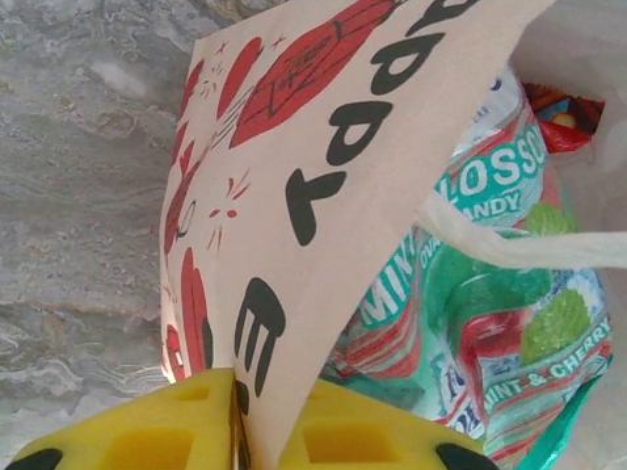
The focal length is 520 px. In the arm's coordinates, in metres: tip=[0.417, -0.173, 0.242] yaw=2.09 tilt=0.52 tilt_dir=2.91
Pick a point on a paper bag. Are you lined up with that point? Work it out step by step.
Paper bag: at (328, 106)
Where the gripper would land: (106, 233)
Offset right in the picture ~ 0.013 m
Offset up in the picture ~ 0.050 m
Picture right, in the arm's axes = (cos(yaw), sin(yaw)) = (cos(2.09), sin(2.09)) = (-0.496, 0.868)
Picture up, in the arm's axes = (-sin(yaw), cos(yaw)) = (-0.868, -0.496)
Move = offset right * picture right + offset up * picture up = 0.013 * (-0.496, 0.868) + 0.050 * (-0.868, -0.496) = (-0.050, -0.014) m
Goal = tip + move = (0.417, -0.173) + (-0.050, -0.014) = (0.367, -0.187) m
Length of the move = sqrt((-0.050)**2 + (-0.014)**2) = 0.052 m
Lined up (within 0.02 m)? 0.052 >= 0.02, so no
